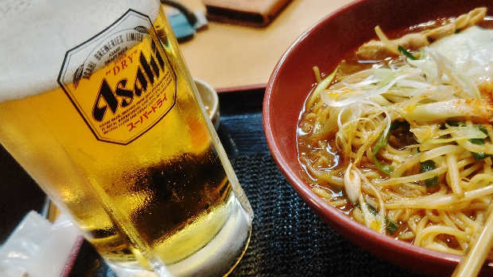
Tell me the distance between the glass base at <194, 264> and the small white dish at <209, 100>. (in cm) 14.3
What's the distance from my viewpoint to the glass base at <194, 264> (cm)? 31.2
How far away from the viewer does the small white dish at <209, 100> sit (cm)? 41.6
